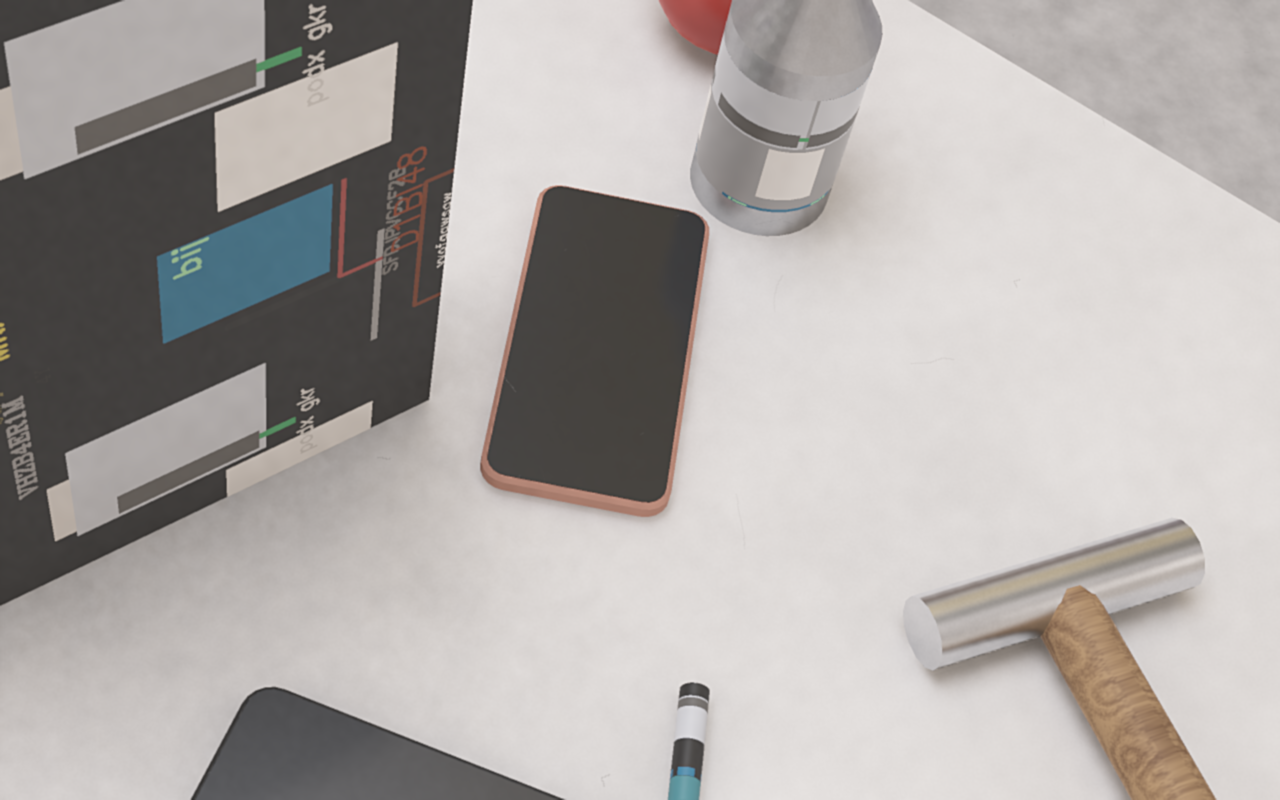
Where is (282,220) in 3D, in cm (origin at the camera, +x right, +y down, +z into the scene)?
(-10.8, -5.4, 61.0)

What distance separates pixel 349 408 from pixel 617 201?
6.08 inches

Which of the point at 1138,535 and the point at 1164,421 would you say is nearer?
the point at 1138,535

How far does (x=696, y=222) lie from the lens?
2.653 feet

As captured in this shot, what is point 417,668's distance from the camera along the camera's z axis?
686mm

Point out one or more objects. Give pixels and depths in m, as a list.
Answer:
- phone (598,353): 0.764 m

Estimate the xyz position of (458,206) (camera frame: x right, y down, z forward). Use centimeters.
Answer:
(-7.2, -7.7, 80.6)

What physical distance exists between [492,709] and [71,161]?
245 mm

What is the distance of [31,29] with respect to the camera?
0.490m

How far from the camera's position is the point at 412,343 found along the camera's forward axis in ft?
2.333

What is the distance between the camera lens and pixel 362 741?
659 millimetres

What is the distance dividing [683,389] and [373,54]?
0.226 m

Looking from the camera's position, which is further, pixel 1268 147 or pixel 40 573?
pixel 1268 147

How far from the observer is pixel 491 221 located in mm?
804

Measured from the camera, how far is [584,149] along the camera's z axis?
0.833m

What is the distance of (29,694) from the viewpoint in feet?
2.165

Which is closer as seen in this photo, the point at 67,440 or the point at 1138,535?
the point at 67,440

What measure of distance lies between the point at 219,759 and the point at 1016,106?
45.3 centimetres
